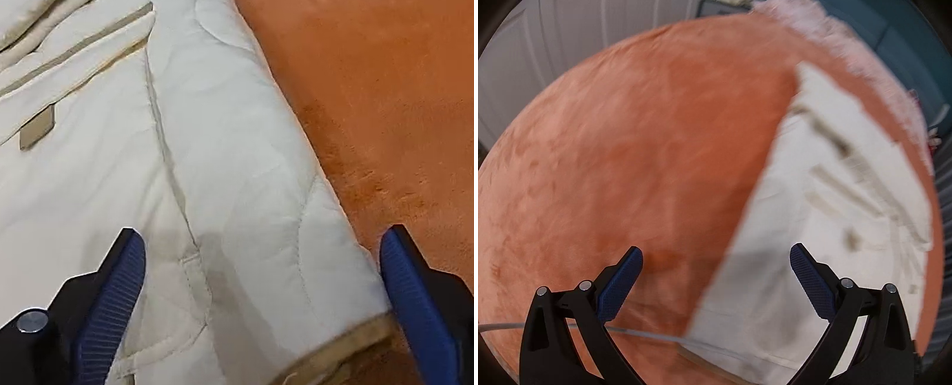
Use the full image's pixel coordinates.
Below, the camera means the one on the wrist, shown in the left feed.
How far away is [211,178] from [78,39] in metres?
0.148

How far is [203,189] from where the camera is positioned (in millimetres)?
145

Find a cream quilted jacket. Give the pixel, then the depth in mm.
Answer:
(94, 176), 170 mm

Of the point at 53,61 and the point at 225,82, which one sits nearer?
the point at 225,82

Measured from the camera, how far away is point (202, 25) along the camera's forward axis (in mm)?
189

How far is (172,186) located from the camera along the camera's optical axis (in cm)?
15.2

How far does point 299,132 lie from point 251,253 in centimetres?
4.3

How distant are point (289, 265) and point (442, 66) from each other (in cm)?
10.5

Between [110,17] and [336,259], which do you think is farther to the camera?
[110,17]

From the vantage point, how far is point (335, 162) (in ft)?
0.508

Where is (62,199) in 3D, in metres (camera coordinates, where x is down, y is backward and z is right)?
(0.005, -0.172, -0.074)

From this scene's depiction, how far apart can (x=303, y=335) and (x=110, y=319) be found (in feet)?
0.165

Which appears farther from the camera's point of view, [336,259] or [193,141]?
[193,141]

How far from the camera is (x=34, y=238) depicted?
16.9 cm

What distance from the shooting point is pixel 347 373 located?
0.387ft

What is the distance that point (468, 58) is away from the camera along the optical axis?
0.153 metres

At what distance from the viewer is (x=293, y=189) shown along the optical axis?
0.423 ft

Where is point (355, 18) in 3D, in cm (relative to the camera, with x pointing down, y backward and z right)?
(-8.2, -18.6, 5.6)
